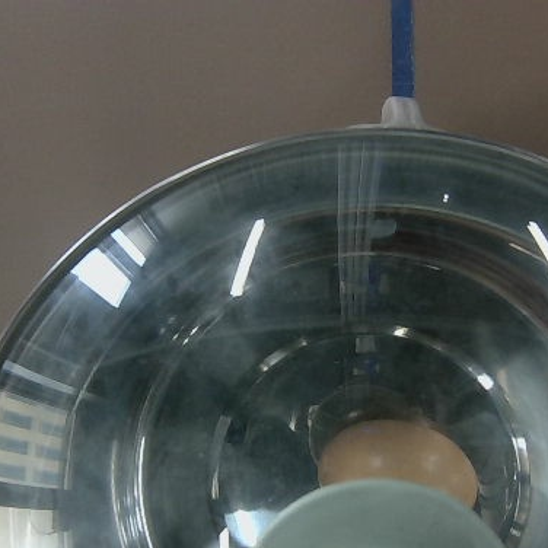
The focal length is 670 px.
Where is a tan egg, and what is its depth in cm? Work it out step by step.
Location: (401, 451)
Opposite edges: (325, 447), (473, 469)
Apparent size = sqrt((473 - 325)^2 + (469 - 447)^2) = 150 px
Real size ≈ 5.8 cm
Depth = focal length * real size / apparent size = 670 * 5.8 / 150 = 25.9 cm
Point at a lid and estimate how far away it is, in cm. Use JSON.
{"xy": [142, 458], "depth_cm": 24.8}
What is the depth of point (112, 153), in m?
0.31
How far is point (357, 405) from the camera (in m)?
0.26
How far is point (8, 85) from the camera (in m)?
0.31
